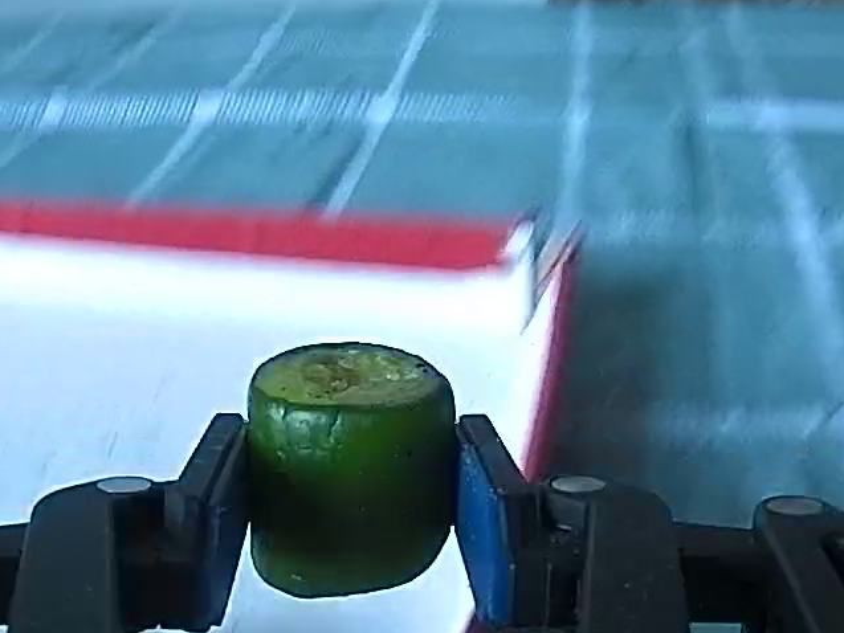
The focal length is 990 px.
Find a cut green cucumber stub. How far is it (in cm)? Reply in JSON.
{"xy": [347, 421], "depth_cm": 11.8}
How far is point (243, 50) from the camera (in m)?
0.572
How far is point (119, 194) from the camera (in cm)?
42.7
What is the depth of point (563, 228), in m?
0.360
